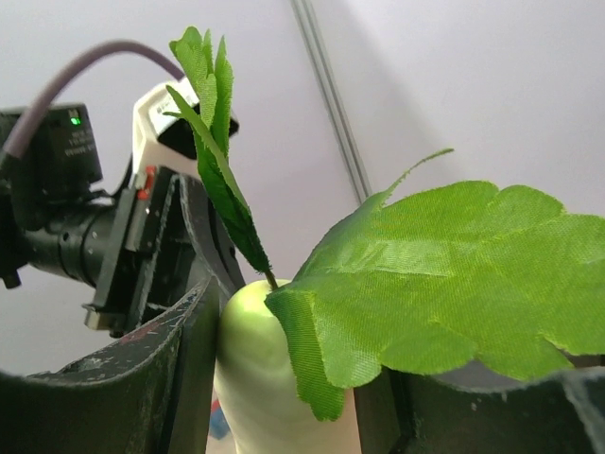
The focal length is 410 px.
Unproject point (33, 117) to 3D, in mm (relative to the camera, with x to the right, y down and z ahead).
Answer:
(-157, -64, 234)

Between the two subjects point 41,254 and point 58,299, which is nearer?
point 41,254

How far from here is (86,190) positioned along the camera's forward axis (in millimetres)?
269

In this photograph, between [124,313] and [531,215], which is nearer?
[531,215]

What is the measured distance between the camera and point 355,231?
0.096 metres

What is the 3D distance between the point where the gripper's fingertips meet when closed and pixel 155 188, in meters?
0.115

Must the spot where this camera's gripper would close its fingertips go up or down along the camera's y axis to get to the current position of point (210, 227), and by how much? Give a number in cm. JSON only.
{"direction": "up", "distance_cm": 2.1}

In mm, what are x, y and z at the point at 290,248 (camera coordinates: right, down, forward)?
(-28, 50, 955)

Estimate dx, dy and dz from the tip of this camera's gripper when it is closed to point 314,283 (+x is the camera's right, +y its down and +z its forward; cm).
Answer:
(0.9, -0.9, -5.9)

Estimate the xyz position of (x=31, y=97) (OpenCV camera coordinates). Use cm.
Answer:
(-44.7, -21.3, 66.3)

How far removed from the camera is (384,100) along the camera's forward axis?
2.869 ft

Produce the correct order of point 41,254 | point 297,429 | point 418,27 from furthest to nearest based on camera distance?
point 418,27 → point 41,254 → point 297,429

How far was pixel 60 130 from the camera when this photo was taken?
0.247 meters

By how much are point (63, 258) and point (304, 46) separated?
2.692 feet

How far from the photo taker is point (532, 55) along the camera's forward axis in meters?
0.615

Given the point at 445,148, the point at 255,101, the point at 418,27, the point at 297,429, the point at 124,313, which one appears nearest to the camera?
the point at 297,429

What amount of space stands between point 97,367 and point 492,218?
0.076 metres

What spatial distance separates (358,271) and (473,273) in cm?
2.2

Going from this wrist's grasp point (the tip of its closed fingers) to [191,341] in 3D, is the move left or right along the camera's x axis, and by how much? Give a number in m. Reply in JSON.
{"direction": "left", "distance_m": 0.017}

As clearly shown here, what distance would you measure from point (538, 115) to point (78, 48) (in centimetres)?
76.8

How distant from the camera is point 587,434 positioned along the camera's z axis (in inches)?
1.22

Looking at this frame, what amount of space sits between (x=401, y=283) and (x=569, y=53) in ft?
2.175

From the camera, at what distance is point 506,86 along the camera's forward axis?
66.5 cm

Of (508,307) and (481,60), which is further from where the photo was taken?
(481,60)

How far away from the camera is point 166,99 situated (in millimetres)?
235

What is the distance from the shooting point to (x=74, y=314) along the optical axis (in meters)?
0.710
